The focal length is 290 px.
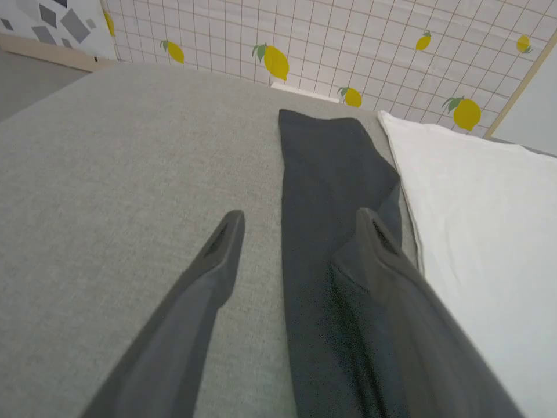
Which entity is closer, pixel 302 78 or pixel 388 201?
pixel 388 201

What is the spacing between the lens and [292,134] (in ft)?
1.007

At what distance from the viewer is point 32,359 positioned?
15.6 centimetres

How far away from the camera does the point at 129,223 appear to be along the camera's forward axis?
0.716ft

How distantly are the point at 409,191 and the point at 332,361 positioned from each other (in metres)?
0.173

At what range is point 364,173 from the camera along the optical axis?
276 millimetres

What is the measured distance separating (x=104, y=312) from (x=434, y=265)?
22.7 cm

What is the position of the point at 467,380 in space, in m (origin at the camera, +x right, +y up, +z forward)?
(0.036, -0.033, 0.053)

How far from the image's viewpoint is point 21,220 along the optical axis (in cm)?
21.1

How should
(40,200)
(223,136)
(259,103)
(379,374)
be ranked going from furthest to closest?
(259,103) > (223,136) > (40,200) > (379,374)

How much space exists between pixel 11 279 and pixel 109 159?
0.400 feet

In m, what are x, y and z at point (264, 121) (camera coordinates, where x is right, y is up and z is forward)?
(-0.017, 0.101, 0.327)

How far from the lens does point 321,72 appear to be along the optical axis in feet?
2.656

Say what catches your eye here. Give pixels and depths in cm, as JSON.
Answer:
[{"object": "lemon-patterned grid wall", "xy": [325, 46], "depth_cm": 76.0}]

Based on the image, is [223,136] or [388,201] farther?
[223,136]

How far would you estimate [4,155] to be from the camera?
25.7cm

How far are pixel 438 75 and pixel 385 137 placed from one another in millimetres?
557

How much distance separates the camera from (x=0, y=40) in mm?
1011
